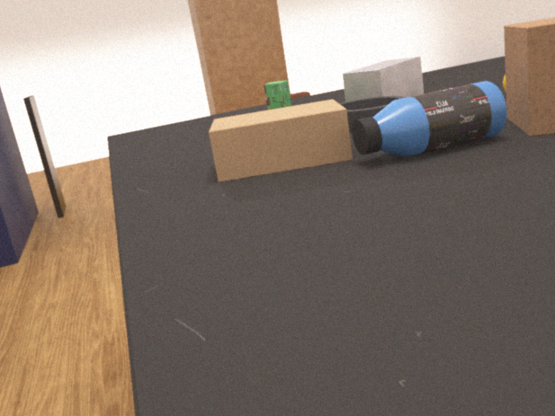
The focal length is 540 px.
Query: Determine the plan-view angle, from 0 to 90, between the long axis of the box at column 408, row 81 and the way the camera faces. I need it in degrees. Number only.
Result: 40
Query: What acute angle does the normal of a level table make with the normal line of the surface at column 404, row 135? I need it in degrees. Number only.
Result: 86
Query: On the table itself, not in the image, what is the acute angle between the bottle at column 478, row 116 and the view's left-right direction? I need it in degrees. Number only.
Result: 17
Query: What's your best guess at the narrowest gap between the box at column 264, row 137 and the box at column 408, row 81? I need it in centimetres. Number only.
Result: 16.7
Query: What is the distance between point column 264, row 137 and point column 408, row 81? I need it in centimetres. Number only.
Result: 35.0
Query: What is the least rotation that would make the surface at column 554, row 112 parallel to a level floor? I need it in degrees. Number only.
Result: 90
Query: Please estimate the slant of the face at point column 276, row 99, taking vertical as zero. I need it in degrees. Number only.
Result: 0
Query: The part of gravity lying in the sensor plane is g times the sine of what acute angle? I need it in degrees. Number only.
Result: 72
